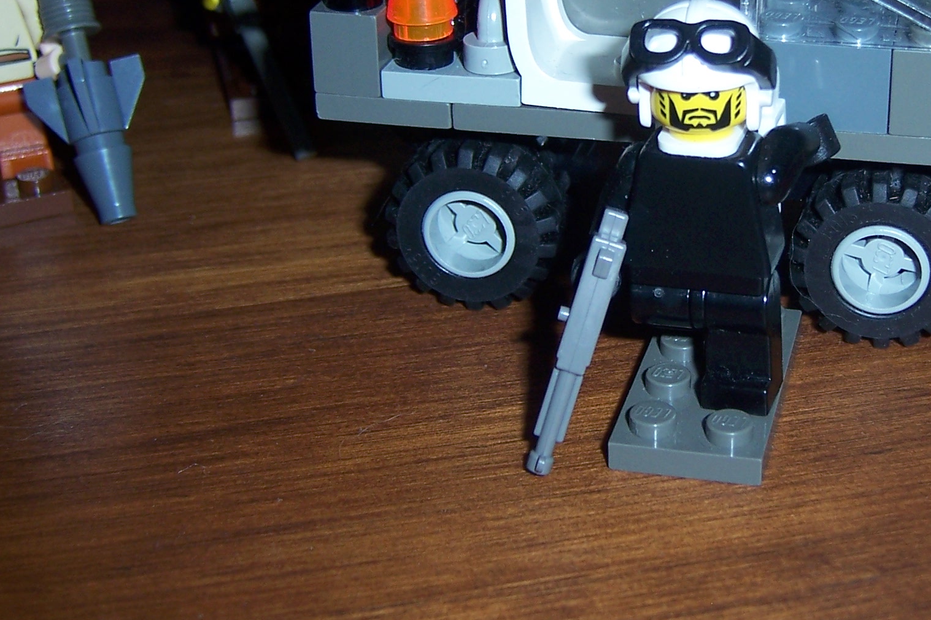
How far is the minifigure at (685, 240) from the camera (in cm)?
17.3
